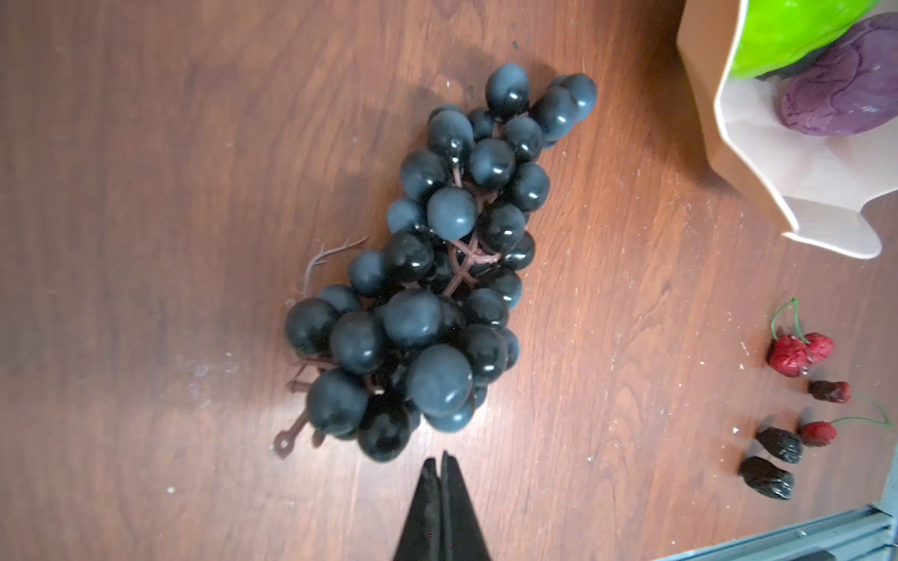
- gripper-frame up/down to the fruit bowl seen at (809, 180): up: 56 millimeters
- fingertip plane to the lime-green ball seen at (790, 28): 128 millimeters
- end effector approach offset of the fruit bowl seen at (809, 180): 150 millimeters
- fingertip plane to the small red fruit seen at (790, 363): 152 millimeters
- the small red fruit seen at (790, 363) offset from gripper (L/R): right: 304 millimeters
- lateral move to align with the fruit bowl seen at (809, 180): right: 242 millimeters
- the lime-green ball seen at (790, 28) offset left or right of the gripper: right: 172 millimeters
